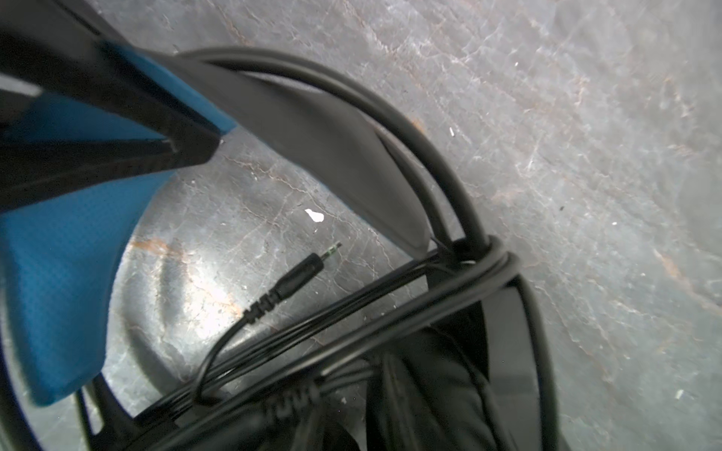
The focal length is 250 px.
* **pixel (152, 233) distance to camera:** 0.132 m
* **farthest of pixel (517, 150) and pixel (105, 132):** Pixel (517, 150)
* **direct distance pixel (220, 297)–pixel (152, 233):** 0.047 m
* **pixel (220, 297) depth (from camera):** 0.138 m
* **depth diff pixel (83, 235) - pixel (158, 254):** -0.044 m
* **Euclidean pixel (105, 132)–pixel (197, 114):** 0.027 m
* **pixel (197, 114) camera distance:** 0.090 m
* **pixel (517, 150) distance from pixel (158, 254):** 0.234 m
